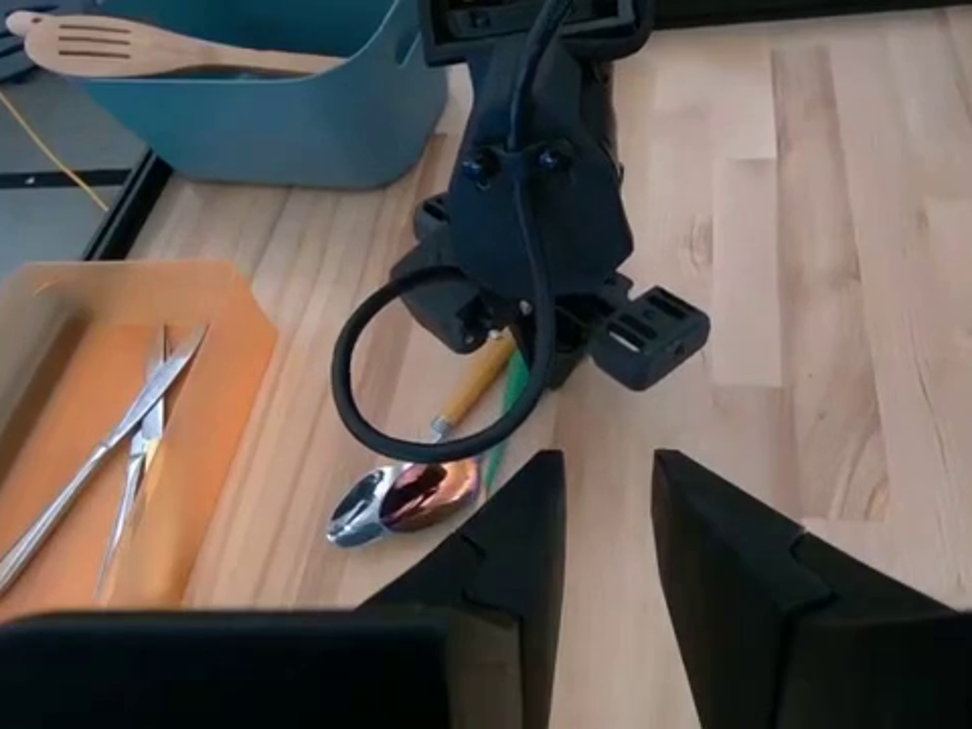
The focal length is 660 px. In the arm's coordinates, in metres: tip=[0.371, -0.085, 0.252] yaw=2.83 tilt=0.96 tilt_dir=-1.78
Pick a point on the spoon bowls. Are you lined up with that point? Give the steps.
Spoon bowls: pixel (406, 499)
Spot straight below the gripper: (649, 706)
Error right in the picture ≈ -0.128 m
Error up in the picture ≈ 0.106 m
Picture right, in the arm's axes = (cos(yaw), sin(yaw)) = (cos(2.83), sin(2.83)) = (-0.952, 0.307)
Picture up, in the arm's axes = (-sin(yaw), cos(yaw)) = (-0.307, -0.952)
Move = error right · picture right + error up · picture up = -0.128 · (-0.952, 0.307) + 0.106 · (-0.307, -0.952) = (0.089, -0.140) m
Goal = tip + move = (0.371, -0.085) + (0.089, -0.140) = (0.460, -0.225) m
Length of the move = √(0.089² + (-0.140)²) = 0.166 m
Lined up (within 0.02 m)? 0.166 ≥ 0.02, so no
